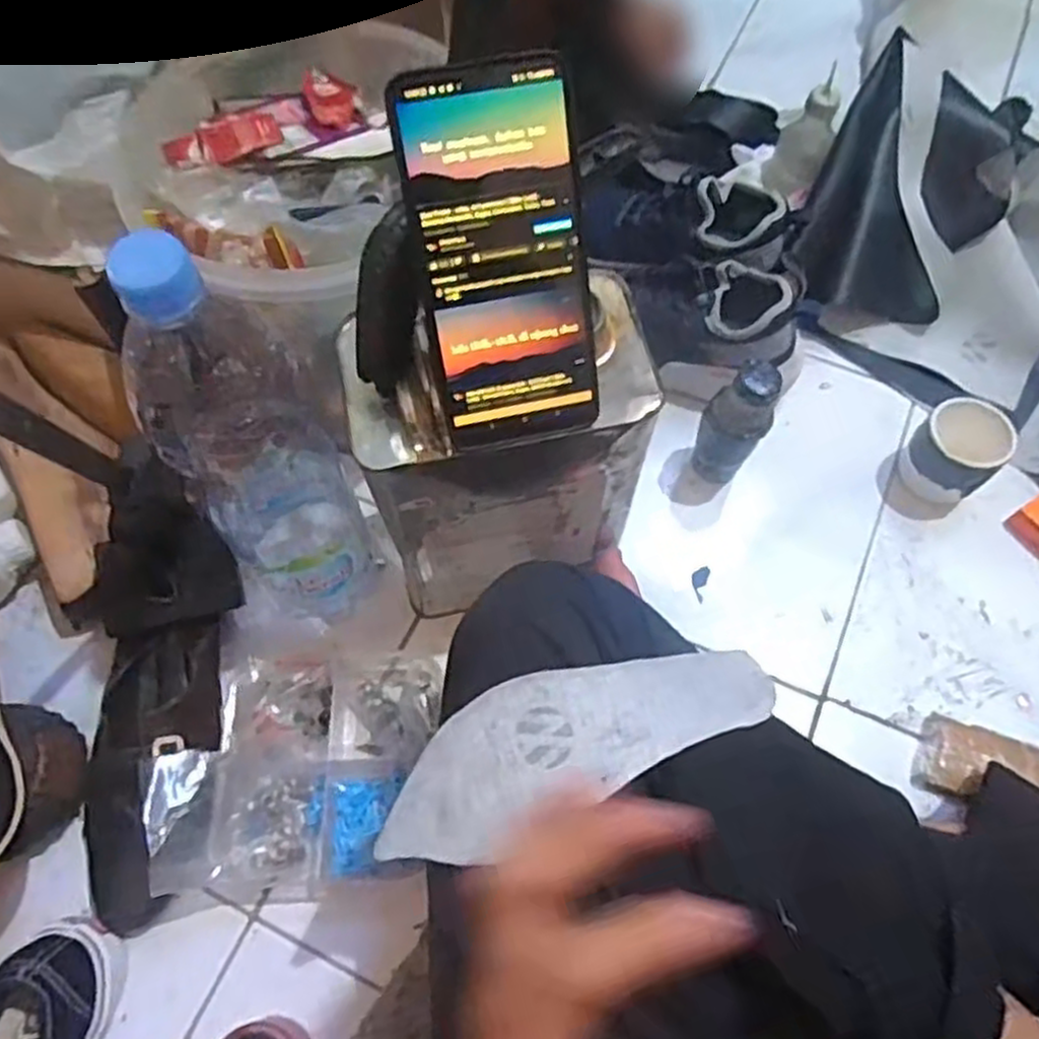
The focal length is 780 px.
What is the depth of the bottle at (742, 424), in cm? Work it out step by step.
Opposite edges: (776, 367), (696, 472)
Real size across the line of sight ≈ 10.3 cm
Size in pixels = √((776 − 696)² + (472 − 367)²) = 132 px
Distance from the camera = focal length × real size / size in pixels = 780 × 10.3 / 132 = 60.9 cm
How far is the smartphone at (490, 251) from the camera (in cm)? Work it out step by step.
Opposite edges: (471, 62), (532, 435)
Real size across the line of sight ≈ 17.5 cm
Size in pixels = √((532 − 471)² + (435 − 62)²) = 378 px
Distance from the camera = focal length × real size / size in pixels = 780 × 17.5 / 378 = 36.1 cm
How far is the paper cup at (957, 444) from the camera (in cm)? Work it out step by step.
Opposite edges: (910, 492), (1001, 409)
Real size across the line of sight ≈ 9.9 cm
Size in pixels = √((1001 − 910)² + (492 − 409)²) = 123 px
Distance from the camera = focal length × real size / size in pixels = 780 × 9.9 / 123 = 62.8 cm
